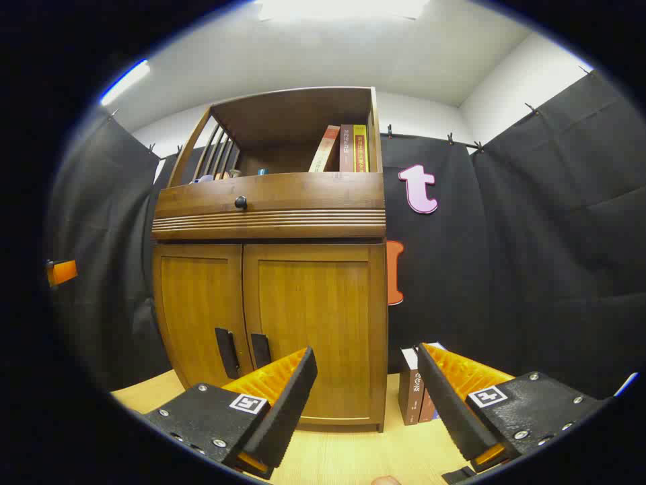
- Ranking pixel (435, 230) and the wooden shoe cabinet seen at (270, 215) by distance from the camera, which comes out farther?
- pixel (435, 230)
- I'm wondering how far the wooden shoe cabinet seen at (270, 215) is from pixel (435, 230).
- 818 millimetres
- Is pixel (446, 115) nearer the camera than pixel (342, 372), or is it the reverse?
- pixel (342, 372)
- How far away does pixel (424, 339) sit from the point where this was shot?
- 827 millimetres
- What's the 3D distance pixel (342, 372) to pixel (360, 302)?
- 175 millimetres
